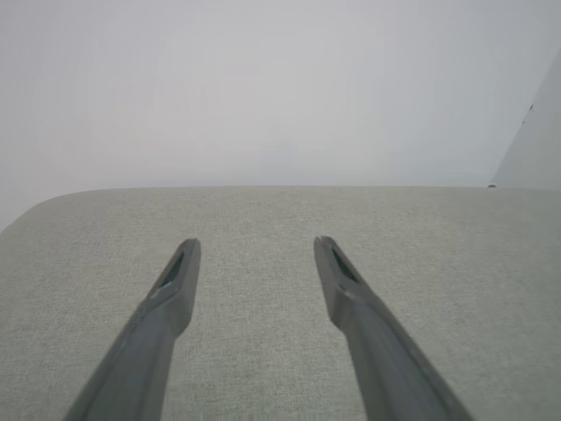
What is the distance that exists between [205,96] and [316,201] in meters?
0.300

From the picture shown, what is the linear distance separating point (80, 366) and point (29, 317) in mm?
84

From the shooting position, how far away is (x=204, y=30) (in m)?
0.469

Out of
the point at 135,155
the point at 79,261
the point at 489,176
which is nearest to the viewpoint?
the point at 79,261

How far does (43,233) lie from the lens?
1.125 feet

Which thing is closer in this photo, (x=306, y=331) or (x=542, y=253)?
(x=306, y=331)

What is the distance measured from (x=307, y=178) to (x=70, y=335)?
53.6 centimetres

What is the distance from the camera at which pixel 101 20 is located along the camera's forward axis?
0.425 m

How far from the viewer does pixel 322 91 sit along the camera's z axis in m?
0.571

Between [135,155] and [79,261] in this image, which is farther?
[135,155]

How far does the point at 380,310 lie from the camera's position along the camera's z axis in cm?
7.2

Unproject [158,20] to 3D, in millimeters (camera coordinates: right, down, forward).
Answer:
(-204, -319, 445)

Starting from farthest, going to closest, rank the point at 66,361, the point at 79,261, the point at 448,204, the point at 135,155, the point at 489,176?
the point at 489,176 > the point at 135,155 > the point at 448,204 > the point at 79,261 > the point at 66,361

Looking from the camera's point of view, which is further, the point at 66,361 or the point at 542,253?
the point at 542,253

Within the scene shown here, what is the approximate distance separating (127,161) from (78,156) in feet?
0.316

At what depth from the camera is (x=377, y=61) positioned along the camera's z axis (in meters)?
0.561

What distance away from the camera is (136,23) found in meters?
0.440

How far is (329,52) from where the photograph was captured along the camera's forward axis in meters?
0.534

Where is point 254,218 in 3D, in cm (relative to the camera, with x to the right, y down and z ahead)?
(-3.6, 1.1, 38.1)

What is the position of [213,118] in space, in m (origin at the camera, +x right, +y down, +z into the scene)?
(-0.136, -0.183, 0.552)

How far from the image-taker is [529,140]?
78.8 centimetres

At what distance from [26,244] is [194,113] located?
1.152 feet
